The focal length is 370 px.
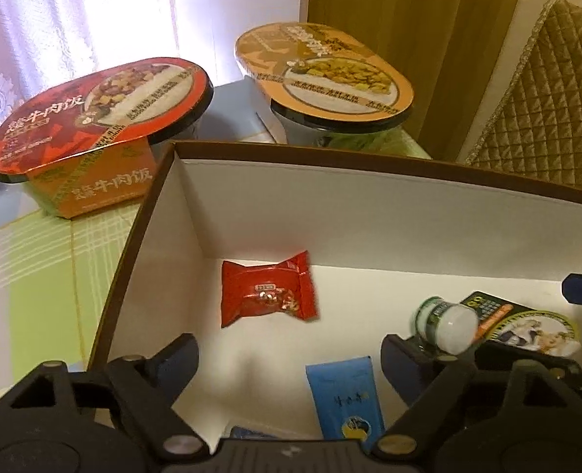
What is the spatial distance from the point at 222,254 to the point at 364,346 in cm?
12.6

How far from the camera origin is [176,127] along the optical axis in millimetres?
253

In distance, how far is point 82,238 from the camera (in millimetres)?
292

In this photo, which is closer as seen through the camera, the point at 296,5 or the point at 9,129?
the point at 9,129

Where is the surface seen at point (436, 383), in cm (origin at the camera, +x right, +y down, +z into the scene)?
(3.6, 3.6, 8.1)

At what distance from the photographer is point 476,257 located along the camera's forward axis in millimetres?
256

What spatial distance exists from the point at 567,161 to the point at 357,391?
61.7 centimetres

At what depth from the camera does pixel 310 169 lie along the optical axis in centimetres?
20.1

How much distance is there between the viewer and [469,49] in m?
0.593

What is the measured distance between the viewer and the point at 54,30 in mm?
821

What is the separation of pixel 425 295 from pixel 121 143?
0.839 feet

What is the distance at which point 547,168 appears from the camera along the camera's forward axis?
22.75 inches

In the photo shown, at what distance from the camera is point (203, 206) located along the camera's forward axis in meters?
0.233

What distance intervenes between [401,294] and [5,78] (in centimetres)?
128.1

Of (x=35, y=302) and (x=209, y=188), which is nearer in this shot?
(x=209, y=188)

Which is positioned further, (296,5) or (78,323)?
(296,5)

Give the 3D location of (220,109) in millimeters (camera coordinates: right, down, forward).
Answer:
(-82, -147, 402)
